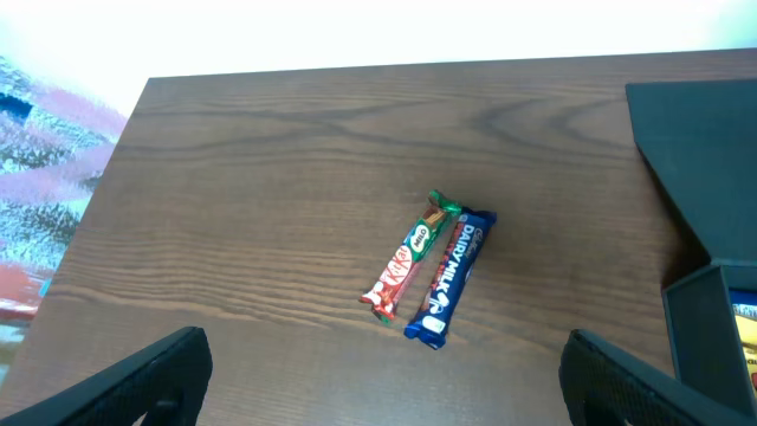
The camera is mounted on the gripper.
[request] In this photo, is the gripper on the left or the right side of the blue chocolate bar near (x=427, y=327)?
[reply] Left.
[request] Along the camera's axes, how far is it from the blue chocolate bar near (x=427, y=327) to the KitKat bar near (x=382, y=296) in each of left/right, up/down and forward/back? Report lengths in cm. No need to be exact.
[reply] Left: 4 cm, up: 2 cm and forward: 2 cm.
